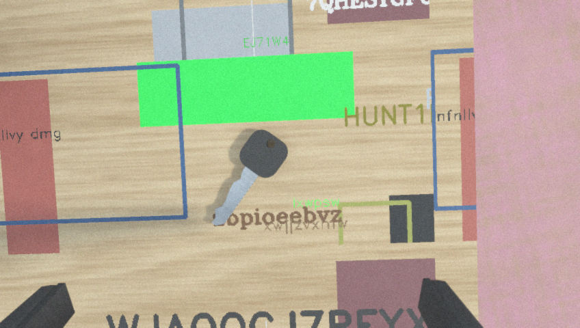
Is it more than 10 inches from the camera to the key at pixel (254, 167)? Yes or no?
no

If I drew a straight line from the spot at pixel (357, 261) to the key at pixel (254, 167), how long would it be (inches)? Digits only.
2.5

Let me know the depth of the spot at pixel (529, 0). In inches, please. Digits only.
5.4

Please report the distance between the lens and the spot at pixel (298, 324). In inches, please. Digits only.
5.8

Tell me how far into the scene the spot at pixel (241, 301) sits, measured from the camera. In inches, please. Digits only.
5.8

